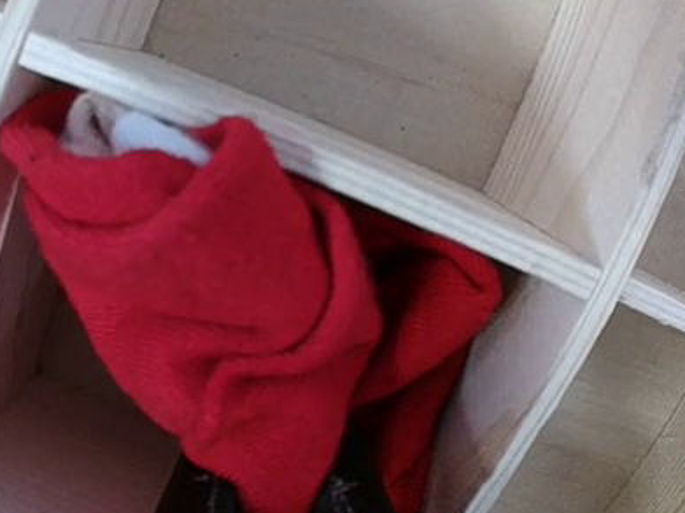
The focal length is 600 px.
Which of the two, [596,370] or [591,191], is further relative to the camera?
[596,370]

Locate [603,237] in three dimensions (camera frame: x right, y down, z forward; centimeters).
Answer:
(3.3, -0.2, 7.1)

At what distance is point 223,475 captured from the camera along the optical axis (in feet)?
0.200

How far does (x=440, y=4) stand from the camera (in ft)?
0.343

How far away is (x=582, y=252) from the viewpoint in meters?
0.074

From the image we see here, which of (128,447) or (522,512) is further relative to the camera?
(522,512)

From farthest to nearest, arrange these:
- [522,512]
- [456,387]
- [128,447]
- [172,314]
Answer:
[522,512] → [128,447] → [456,387] → [172,314]

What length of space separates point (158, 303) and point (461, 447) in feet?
0.161

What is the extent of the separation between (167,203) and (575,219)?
54 mm

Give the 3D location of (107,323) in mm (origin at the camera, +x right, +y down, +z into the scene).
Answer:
(-25, 7, 61)

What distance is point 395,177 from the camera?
6.6 centimetres

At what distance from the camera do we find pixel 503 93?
11.0 cm

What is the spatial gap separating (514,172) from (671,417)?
0.276 feet

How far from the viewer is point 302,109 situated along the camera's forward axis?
0.108m

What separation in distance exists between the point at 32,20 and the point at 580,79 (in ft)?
0.266

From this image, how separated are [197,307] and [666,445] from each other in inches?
5.30

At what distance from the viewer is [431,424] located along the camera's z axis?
0.291ft

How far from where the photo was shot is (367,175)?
0.064 m

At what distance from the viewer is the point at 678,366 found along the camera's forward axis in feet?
0.429

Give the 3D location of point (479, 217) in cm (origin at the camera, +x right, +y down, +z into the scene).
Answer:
(1.5, -0.4, 6.7)

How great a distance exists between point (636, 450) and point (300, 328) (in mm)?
118

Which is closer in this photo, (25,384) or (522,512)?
(25,384)

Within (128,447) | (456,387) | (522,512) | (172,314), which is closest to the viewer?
(172,314)
